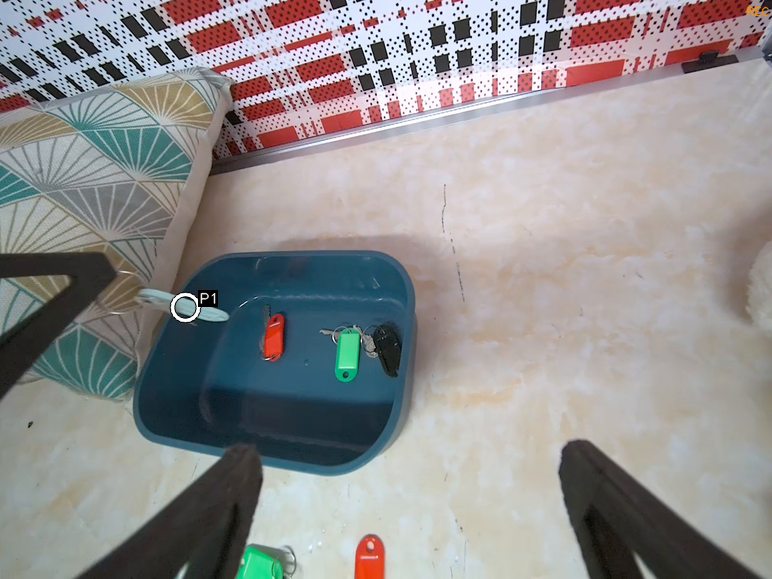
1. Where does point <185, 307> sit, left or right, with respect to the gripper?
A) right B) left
B
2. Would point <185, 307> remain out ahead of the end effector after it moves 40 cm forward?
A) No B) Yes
A
